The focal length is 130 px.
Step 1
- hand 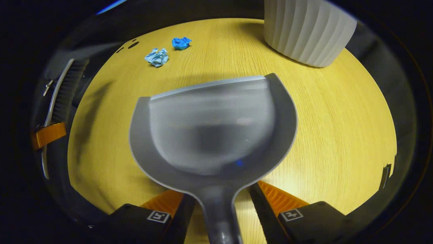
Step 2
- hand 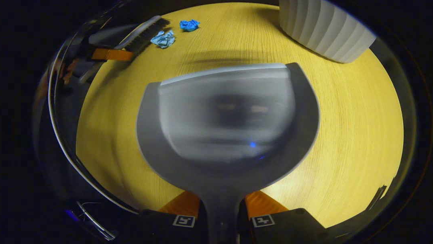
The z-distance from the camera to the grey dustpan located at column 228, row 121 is 148 millimeters.
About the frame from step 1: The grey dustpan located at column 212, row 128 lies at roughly 154 millimeters from the camera.
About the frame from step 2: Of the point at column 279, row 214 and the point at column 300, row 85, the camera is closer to the point at column 279, row 214.
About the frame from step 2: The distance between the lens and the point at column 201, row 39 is 188 millimeters.
